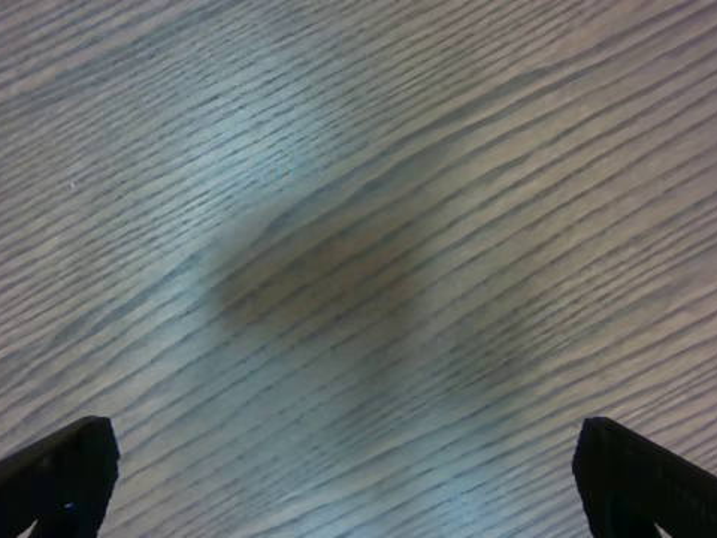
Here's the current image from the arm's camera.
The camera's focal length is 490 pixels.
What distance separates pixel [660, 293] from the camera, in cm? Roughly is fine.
Somewhere near 23 centimetres.

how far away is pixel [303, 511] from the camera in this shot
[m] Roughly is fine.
Estimated at 0.23 metres.

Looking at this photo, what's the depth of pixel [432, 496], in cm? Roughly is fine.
I'd estimate 23 centimetres.

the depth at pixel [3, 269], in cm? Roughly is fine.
20 centimetres, roughly.

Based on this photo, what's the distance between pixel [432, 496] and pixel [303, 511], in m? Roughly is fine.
About 0.06 metres, straight-line.

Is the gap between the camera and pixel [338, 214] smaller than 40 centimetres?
Yep

